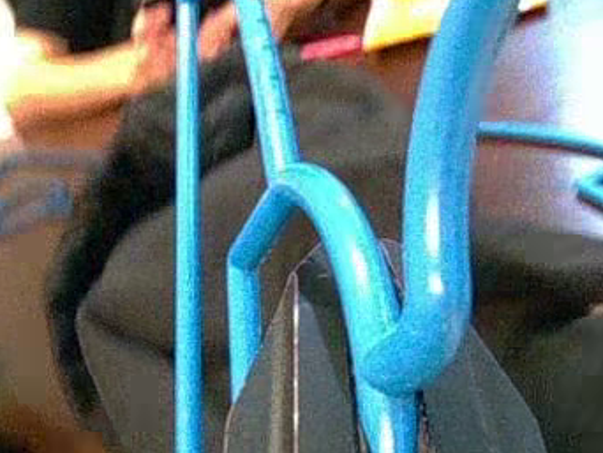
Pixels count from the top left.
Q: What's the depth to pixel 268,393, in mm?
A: 76 millimetres
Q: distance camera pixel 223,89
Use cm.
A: 41.4 centimetres
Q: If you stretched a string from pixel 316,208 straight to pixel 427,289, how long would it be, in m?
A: 0.027 metres
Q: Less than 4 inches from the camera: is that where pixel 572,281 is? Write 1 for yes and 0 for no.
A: 0
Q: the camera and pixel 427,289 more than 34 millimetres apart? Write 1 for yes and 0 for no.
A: 1
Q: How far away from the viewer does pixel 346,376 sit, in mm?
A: 77 millimetres
